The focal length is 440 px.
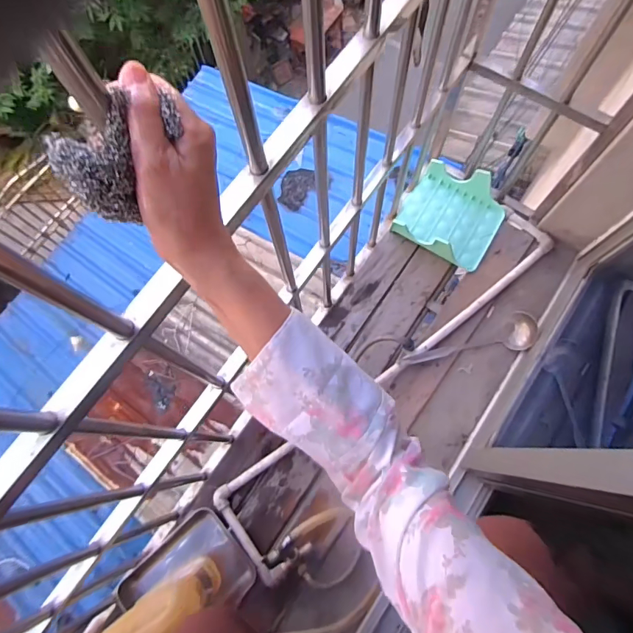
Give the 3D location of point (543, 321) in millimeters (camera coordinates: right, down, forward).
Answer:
(537, 11, 1033)

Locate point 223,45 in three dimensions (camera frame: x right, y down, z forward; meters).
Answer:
(-0.066, -0.192, 0.310)

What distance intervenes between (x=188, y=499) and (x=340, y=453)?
0.835 meters

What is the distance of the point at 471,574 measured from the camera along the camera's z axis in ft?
0.809

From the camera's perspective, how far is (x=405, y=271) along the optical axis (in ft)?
3.727

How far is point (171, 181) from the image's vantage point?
26.6 cm

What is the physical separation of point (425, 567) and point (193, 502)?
2.916 ft

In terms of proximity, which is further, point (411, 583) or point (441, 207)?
point (441, 207)

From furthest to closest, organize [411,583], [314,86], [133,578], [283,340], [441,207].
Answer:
[441,207], [133,578], [314,86], [283,340], [411,583]

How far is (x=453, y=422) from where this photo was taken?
1034 mm

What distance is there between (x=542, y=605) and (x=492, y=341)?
0.908 meters

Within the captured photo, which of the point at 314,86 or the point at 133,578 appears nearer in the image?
the point at 314,86

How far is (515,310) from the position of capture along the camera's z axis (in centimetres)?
107.9

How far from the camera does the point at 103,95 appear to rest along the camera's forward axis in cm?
24.6

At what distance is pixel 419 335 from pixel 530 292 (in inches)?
12.00

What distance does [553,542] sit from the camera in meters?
1.401

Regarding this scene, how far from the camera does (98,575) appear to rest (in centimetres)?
88.0

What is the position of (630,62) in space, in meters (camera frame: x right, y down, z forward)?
(1.026, -0.831, 1.428)

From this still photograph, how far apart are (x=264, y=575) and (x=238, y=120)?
2.994 ft

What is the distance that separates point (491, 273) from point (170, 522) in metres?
0.995

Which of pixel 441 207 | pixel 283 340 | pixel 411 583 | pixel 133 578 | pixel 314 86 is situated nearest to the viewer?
pixel 411 583

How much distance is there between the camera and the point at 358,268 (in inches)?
45.37

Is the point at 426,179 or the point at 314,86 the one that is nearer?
the point at 314,86
